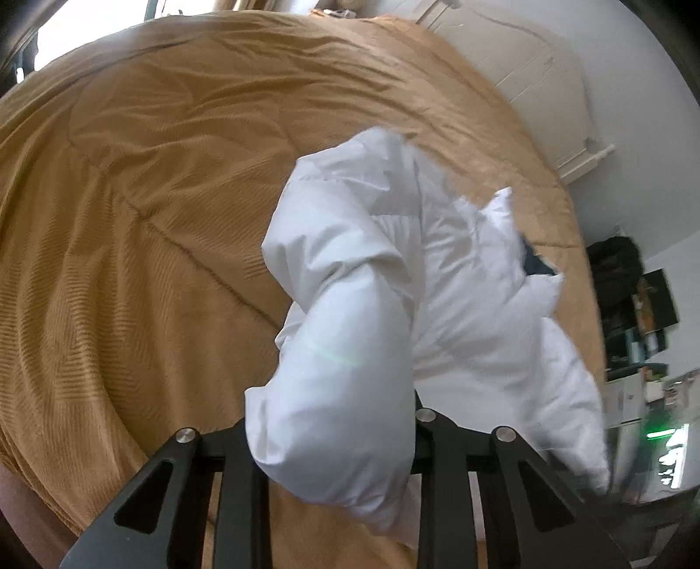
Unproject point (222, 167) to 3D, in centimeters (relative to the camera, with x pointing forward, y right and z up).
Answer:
(17.8, -9.7, 9.8)

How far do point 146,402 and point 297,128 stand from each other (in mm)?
272

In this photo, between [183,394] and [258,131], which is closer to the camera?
[183,394]

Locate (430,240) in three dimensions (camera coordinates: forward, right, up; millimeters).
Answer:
(229, 74, 47)

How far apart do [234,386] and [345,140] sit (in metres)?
0.266

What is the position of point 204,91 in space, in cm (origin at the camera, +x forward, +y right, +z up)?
(19.2, -14.8, 20.8)

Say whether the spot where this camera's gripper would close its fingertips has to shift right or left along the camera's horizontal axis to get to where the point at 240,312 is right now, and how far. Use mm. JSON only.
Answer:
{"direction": "left", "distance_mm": 64}

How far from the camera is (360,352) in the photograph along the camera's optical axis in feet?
0.227

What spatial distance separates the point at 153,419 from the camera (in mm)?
104

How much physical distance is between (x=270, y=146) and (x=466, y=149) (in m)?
0.439

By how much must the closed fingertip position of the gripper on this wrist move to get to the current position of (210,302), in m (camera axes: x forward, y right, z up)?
(0.015, -0.081, 0.029)

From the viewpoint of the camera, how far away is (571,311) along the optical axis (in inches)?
18.88

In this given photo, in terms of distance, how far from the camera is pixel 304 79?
0.920ft

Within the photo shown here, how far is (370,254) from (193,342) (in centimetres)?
11.3

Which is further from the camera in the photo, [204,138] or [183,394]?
[204,138]

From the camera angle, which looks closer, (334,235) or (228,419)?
(334,235)

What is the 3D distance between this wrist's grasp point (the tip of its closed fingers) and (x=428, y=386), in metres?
0.094

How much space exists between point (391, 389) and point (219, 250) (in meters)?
0.139

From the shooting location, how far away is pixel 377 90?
368 millimetres

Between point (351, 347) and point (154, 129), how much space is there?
240mm

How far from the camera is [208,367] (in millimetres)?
132

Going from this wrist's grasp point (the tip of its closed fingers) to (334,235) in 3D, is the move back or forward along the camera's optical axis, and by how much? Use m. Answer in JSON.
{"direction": "back", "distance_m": 0.037}

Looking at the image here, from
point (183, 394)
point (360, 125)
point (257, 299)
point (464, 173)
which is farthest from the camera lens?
point (464, 173)

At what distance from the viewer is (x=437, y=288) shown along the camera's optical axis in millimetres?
217

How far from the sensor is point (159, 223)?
0.463ft

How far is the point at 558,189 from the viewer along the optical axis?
38.79 inches

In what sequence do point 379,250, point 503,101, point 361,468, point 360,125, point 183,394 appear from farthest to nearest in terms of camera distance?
point 503,101 → point 360,125 → point 183,394 → point 379,250 → point 361,468
